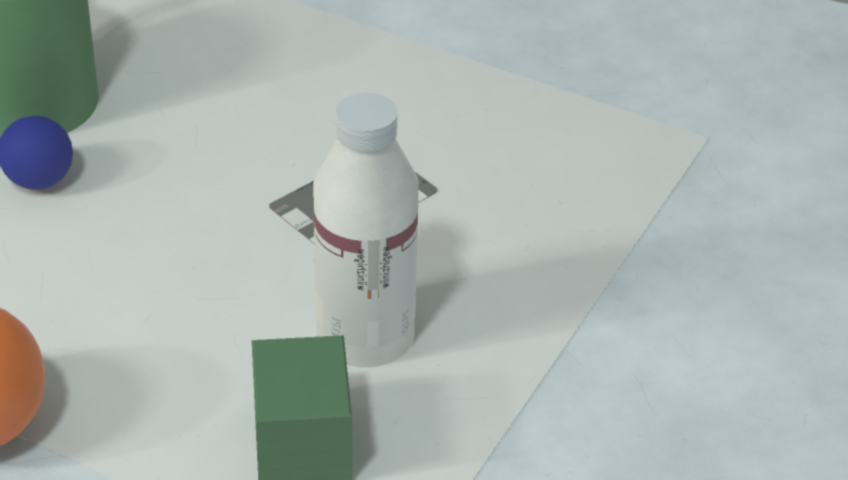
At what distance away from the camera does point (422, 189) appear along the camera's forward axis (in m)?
1.096

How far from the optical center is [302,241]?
1.060 m

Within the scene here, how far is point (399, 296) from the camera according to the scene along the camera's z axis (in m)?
0.961

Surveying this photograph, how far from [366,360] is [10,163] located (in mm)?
244

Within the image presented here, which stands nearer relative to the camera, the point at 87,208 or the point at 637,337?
the point at 637,337

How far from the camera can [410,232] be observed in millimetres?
940

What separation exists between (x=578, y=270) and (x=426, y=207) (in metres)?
0.100

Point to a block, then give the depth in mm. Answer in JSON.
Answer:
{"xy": [302, 408], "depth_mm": 895}

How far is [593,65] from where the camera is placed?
1.196m

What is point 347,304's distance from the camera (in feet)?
3.141

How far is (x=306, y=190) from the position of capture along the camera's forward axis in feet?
3.584

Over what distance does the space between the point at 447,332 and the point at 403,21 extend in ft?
0.966

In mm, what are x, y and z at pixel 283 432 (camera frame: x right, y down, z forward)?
(-67, 92, 896)

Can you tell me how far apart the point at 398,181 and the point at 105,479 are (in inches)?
8.11

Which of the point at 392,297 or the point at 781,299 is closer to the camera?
the point at 392,297

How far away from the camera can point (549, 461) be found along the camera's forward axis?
940mm

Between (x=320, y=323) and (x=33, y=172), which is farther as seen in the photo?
(x=33, y=172)

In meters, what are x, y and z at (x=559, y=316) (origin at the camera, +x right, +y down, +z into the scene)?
(0.074, 0.042, 1.019)
